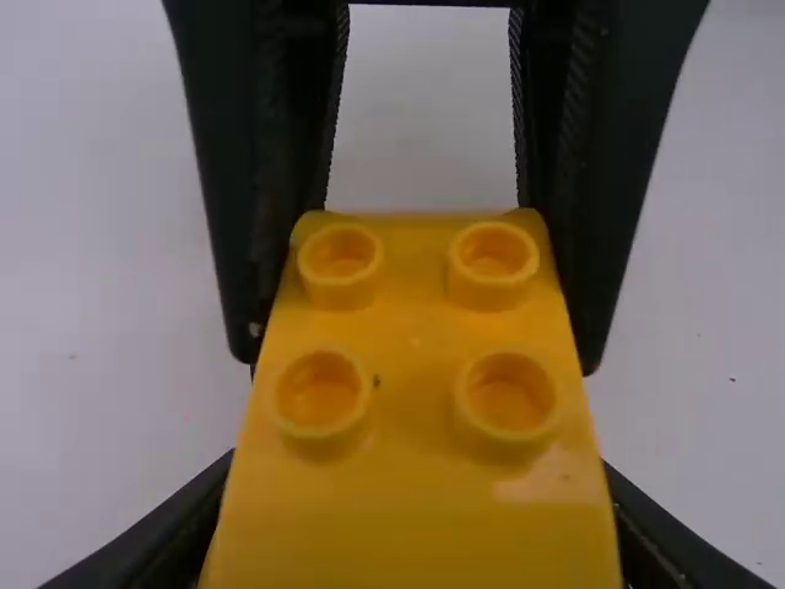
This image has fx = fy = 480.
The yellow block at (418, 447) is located 1.8 in from the end effector's fingertips.
